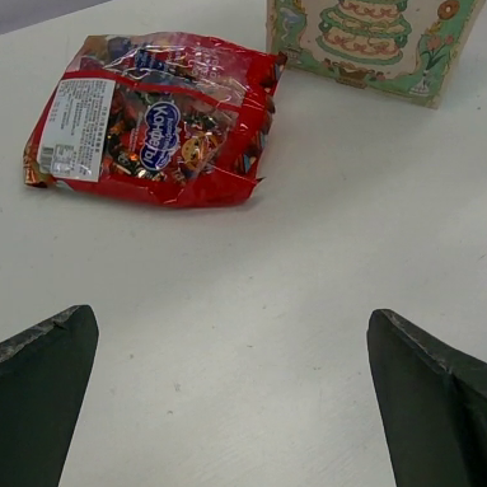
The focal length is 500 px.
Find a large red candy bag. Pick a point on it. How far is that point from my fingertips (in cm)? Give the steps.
Where the fingertips would meet: pixel (229, 319), depth: about 14.9 cm
Large red candy bag: pixel (159, 117), depth: about 47.0 cm
Forward = object depth - fingertip depth = 47.0 - 14.9 = 32.1 cm
Right of the fingertips: about -7.7 cm
Down from the fingertips: about -15.4 cm
Straight-line distance = sqrt(forward^2 + right^2 + down^2) = sqrt(32.1^2 + (-7.7)^2 + (-15.4)^2) = 36.4 cm
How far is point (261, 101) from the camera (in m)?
0.49
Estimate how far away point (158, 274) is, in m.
0.44
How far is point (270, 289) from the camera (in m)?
0.43
